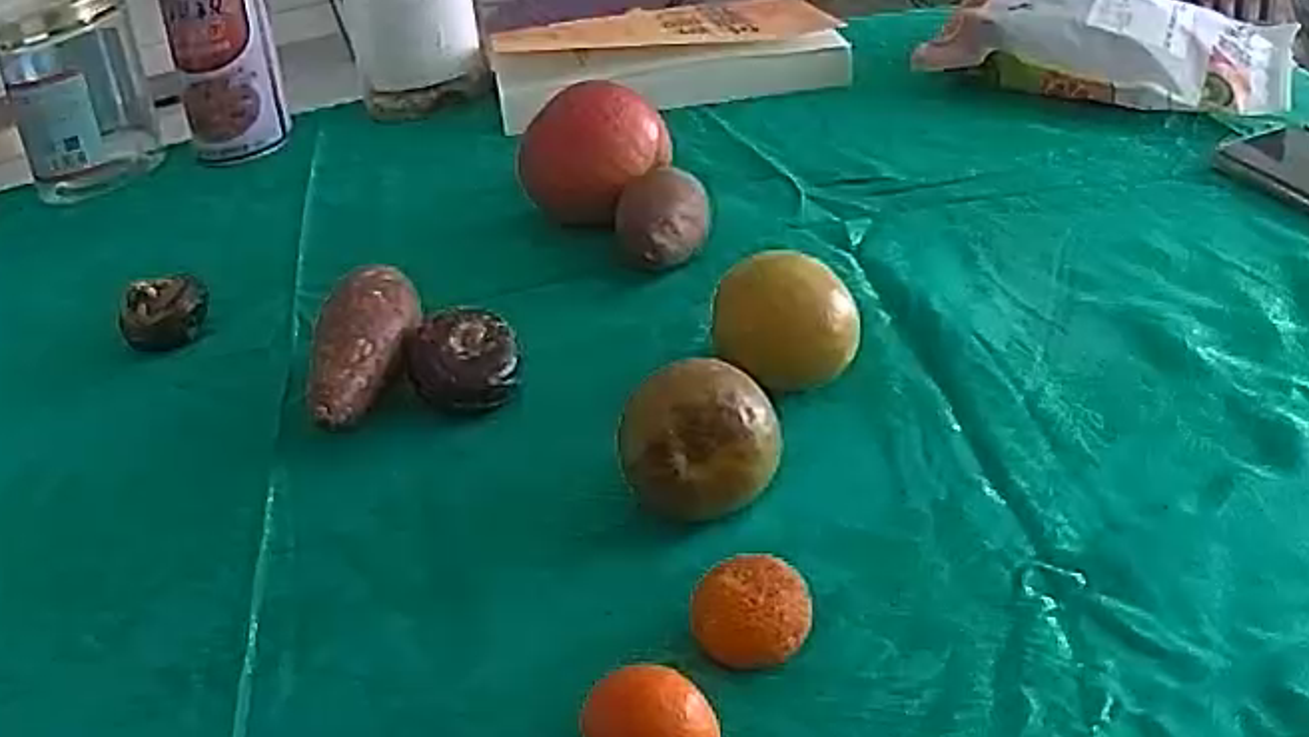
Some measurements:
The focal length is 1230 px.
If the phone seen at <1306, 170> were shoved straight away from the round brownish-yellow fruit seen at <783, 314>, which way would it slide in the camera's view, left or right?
right
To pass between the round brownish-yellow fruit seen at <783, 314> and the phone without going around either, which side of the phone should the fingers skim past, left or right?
left
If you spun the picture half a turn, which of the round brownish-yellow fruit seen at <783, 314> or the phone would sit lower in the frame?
the phone
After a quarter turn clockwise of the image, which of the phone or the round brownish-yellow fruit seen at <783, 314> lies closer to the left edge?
the round brownish-yellow fruit
